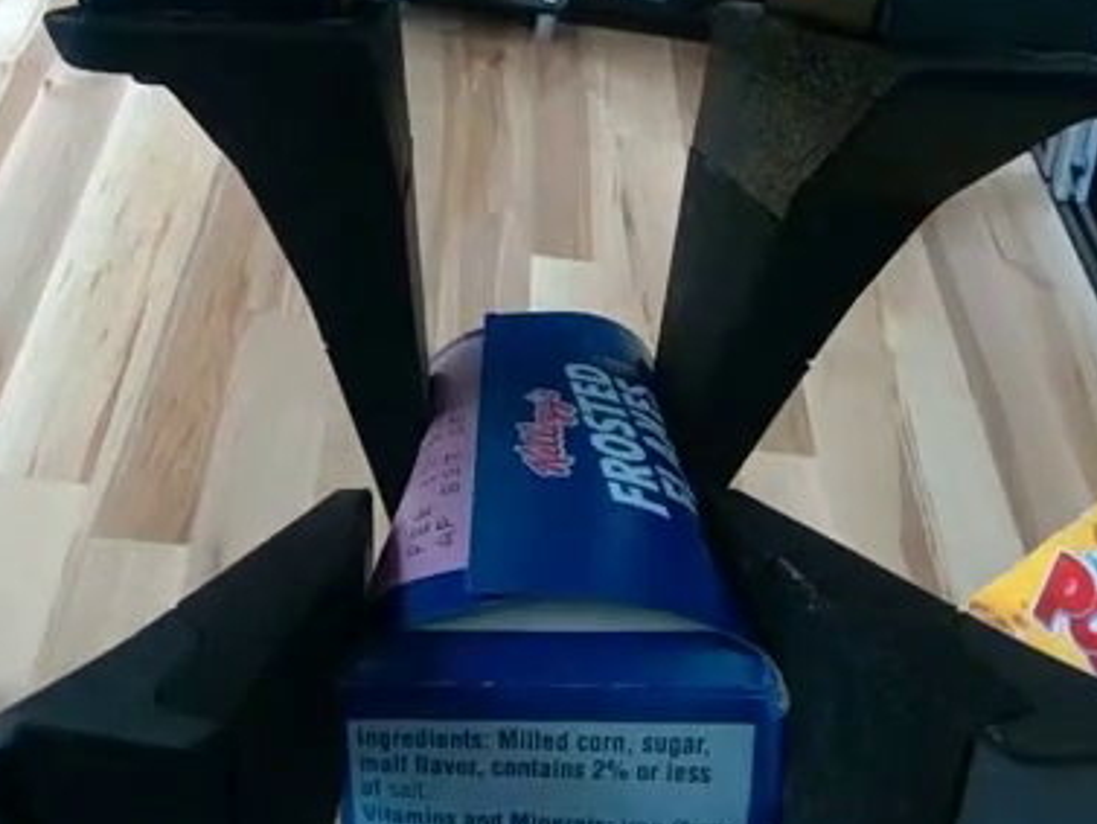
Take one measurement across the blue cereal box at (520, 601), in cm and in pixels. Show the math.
Physical span ≈ 3.2 cm
Edge pixels: (376, 601), (728, 601)
Span in pixels = 728 - 376 = 352 px
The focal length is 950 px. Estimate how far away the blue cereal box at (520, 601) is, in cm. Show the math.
Depth = focal length × physical span / span in pixels = 950 × 3.2 / 352 = 8.6 cm
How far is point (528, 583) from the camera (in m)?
0.084
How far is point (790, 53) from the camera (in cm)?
10.5
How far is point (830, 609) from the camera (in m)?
0.076
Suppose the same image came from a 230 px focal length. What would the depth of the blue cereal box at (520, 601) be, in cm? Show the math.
Depth = focal length × physical span / span in pixels = 230 × 3.2 / 352 = 2.1 cm
